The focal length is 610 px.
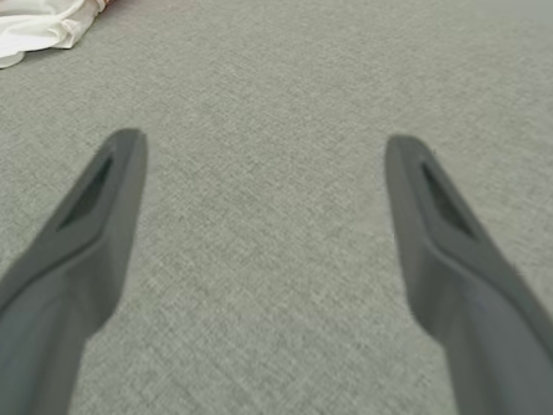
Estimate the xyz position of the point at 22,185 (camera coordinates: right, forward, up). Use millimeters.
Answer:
(-115, 276, 10)

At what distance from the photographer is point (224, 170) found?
0.879 feet

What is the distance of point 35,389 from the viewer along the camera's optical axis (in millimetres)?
68

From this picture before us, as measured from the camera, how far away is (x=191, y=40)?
1.220 ft

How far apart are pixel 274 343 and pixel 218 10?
27.5 cm

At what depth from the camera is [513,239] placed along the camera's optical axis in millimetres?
224

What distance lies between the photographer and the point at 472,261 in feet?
0.265

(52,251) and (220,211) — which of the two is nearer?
(52,251)

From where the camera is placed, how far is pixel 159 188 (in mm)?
263

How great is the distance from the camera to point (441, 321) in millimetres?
84

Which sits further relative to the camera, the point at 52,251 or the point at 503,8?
the point at 503,8

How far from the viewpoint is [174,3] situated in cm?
42.4

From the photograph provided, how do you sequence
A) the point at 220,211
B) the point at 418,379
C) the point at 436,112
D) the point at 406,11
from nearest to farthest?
1. the point at 418,379
2. the point at 220,211
3. the point at 436,112
4. the point at 406,11

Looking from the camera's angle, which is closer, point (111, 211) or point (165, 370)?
point (111, 211)

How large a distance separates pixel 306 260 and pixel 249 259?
0.021 m

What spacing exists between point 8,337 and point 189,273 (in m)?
0.157

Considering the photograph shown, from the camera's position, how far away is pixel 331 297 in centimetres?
21.3

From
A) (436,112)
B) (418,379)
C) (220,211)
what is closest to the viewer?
(418,379)

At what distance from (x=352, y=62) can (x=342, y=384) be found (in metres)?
0.196

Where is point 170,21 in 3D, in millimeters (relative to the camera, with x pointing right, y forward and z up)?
(-71, 397, 125)

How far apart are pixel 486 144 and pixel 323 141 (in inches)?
2.82

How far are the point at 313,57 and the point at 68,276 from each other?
0.283m

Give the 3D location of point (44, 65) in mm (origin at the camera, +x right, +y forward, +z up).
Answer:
(-142, 362, 87)
